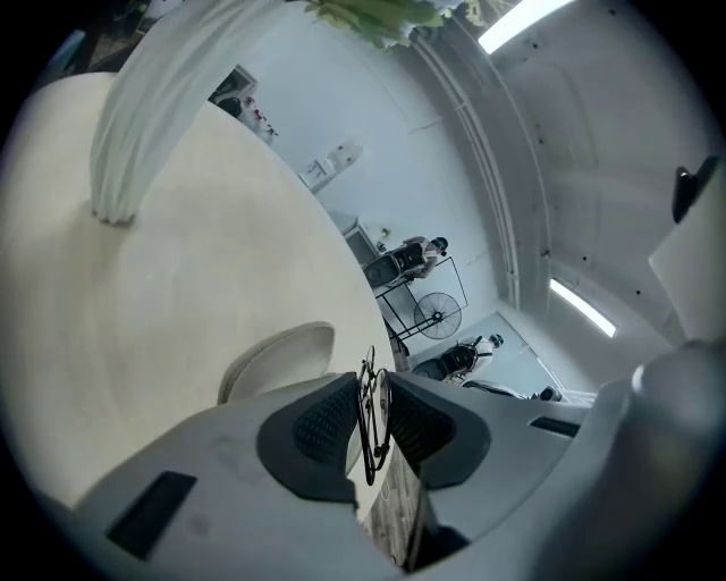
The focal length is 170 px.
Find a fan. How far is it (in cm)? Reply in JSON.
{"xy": [437, 316], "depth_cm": 278.2}
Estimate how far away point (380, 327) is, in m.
0.599
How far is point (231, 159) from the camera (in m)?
0.265
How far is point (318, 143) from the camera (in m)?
1.867
